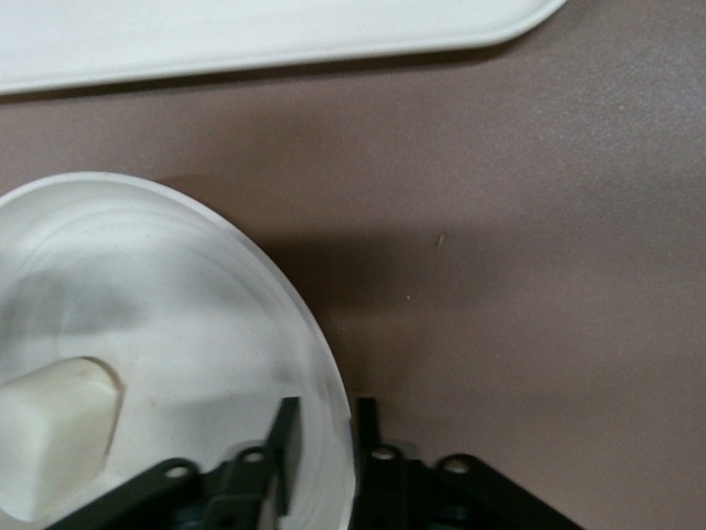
**Question:** So how far is the spot at pixel <98, 234> from the spot at pixel <603, 230>? Measure in meters.
**Answer:** 0.187

**Question:** Taking depth into account, what's the distance between the spot at pixel <663, 364> and the spot at pixel <311, 257>? Measure in meters.
**Answer:** 0.124

**Question:** Is the spot at pixel <663, 364> at less than 0.3 meters from the camera? Reply YES or NO.
**Answer:** YES.

**Question:** Which lies at a shorter distance from the camera: the spot at pixel <254, 52> or the spot at pixel <424, 500>?
**Answer:** spot at pixel <424, 500>

**Question:** How far are the spot at pixel <424, 500> and the spot at pixel <254, 52> from each other? Measure in meters.
**Answer:** 0.152

**Question:** What's the distance from my viewpoint to the spot at pixel <603, 230>? Measure in meters.
**Answer:** 0.135

